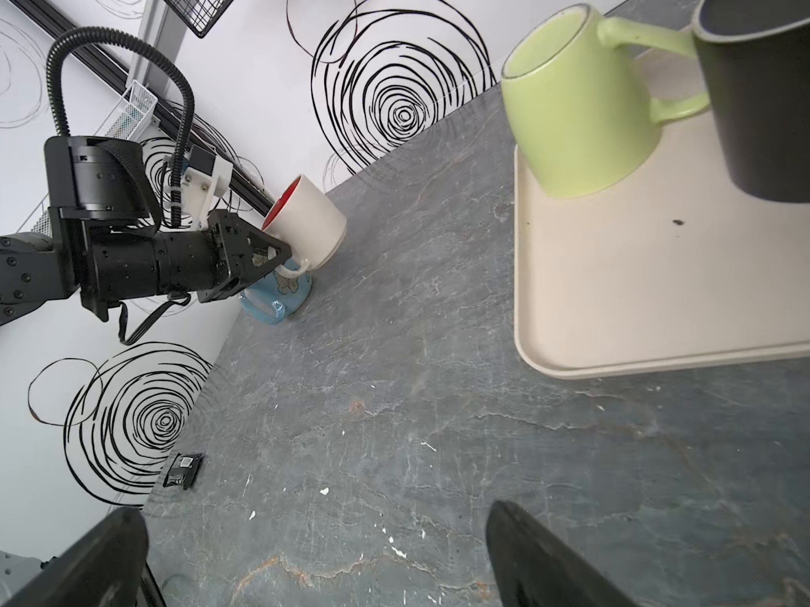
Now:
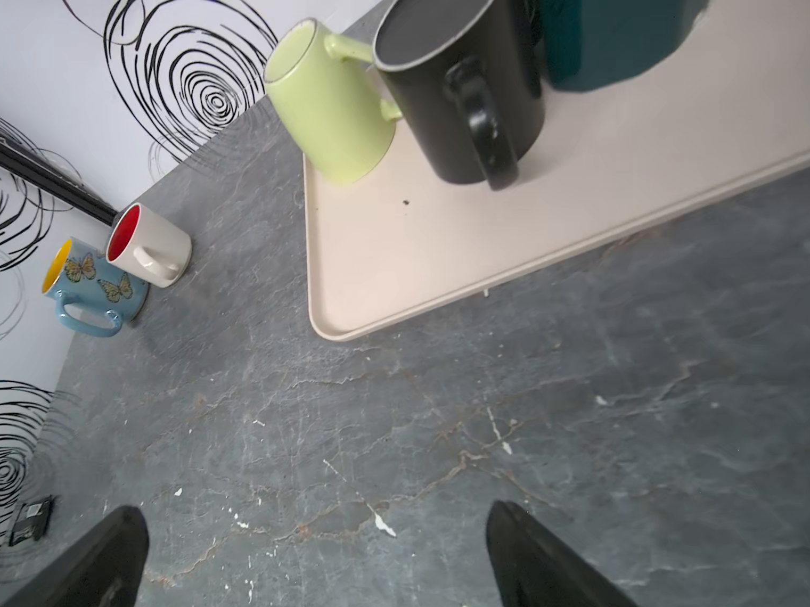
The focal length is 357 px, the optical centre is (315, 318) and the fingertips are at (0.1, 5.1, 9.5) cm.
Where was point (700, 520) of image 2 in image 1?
out of view
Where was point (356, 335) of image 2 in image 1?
[584, 375]
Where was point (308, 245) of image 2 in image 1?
[517, 259]
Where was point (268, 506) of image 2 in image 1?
[434, 543]
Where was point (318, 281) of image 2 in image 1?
[527, 302]
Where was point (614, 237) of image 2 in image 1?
out of view
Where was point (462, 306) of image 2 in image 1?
[791, 370]
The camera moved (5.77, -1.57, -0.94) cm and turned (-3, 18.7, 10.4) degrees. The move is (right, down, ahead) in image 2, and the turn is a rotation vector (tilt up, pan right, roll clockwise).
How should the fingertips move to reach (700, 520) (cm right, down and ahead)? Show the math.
Match in image 1: out of view, so can't triangulate
Depth by eye ≈ 14.1 cm
Right of the camera ≈ 15.3 cm
Down from the camera ≈ 7.5 cm
Offset = (right, down, depth) − fingertips = (15.3, 7.5, 14.1) − (0.1, 5.1, 9.5) = (15.2, 2.4, 4.6) cm
Between the fingers? no
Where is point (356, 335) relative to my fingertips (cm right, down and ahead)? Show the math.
Match in image 1: (584, 375)
Lens distortion: small
Without the rotation = (584, 375) rotated by (3, -18.7, -10.4) degrees = (436, 317)
Disparity in x = 436 − 356 = 80 px
Pixels from centre = 436 − 315 = 121 px
Depth = (focal length × move right − pixels from centre × move ahead) ÷ disparity = (357 × 5.77 − 121 × (-0.94)) ÷ 80 = (2059.89 − (-113.74)) ÷ 80 = 2173.63 ÷ 80 = 27.2 cm
Right of the camera = (x − centre x) × depth ÷ focal length = (356 − 315) × 27.2 ÷ 357 = 3.1 cm
Down from the camera = (y − centre y) × depth ÷ focal length = (335 − 318) × 27.2 ÷ 357 = 1.3 cm
Offset = (right, down, depth) − fingertips = (3.1, 1.3, 27.2) − (0.1, 5.1, 9.5) = (3.0, -3.8, 17.7) cm
Between the fingers? no
